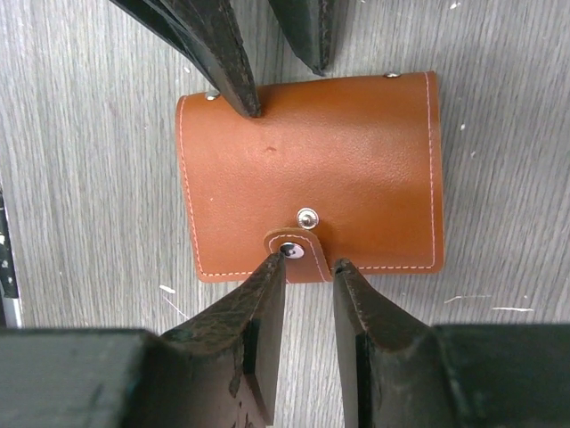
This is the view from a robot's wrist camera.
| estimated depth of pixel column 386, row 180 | 14 cm. |
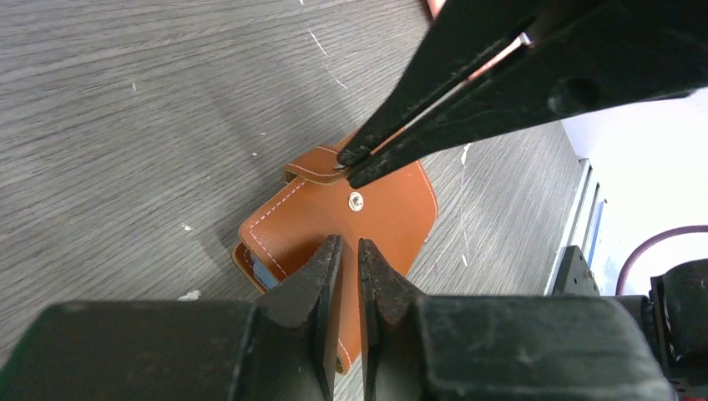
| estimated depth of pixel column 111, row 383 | 3 cm. |
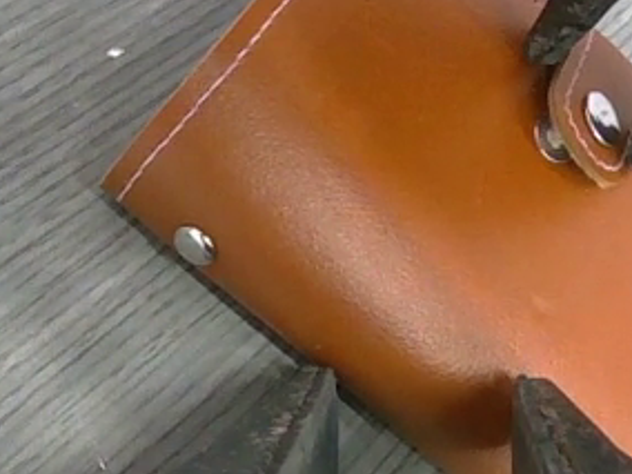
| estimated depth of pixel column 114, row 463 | 14 cm. |
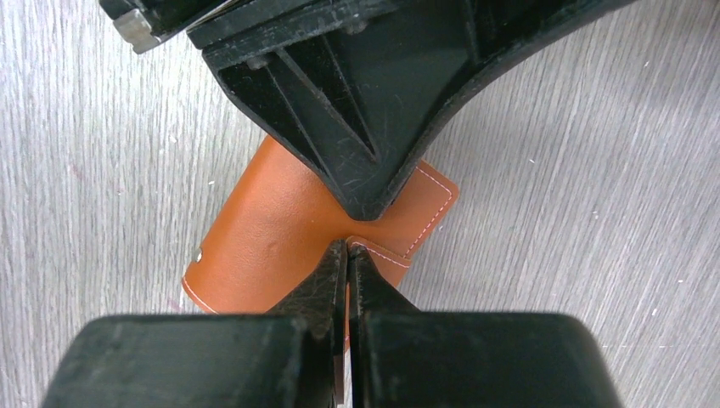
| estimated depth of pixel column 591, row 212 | 18 cm. |
